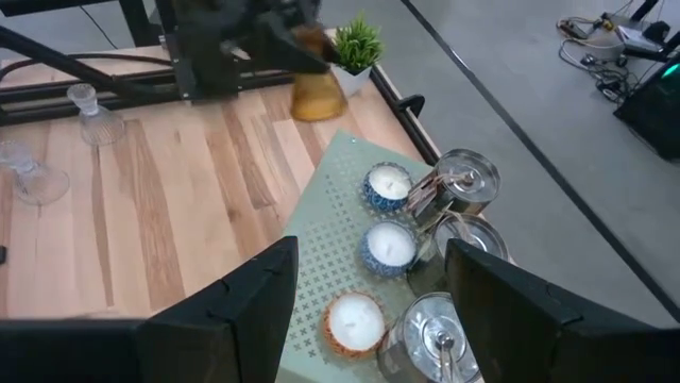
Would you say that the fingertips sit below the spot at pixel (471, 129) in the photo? Yes.
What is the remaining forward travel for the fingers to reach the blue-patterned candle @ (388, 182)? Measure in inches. 12.4 in.
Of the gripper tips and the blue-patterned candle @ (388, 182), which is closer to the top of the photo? The blue-patterned candle @ (388, 182).
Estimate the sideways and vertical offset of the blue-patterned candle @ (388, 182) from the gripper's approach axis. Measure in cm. 4.9 cm right and 8.4 cm down.
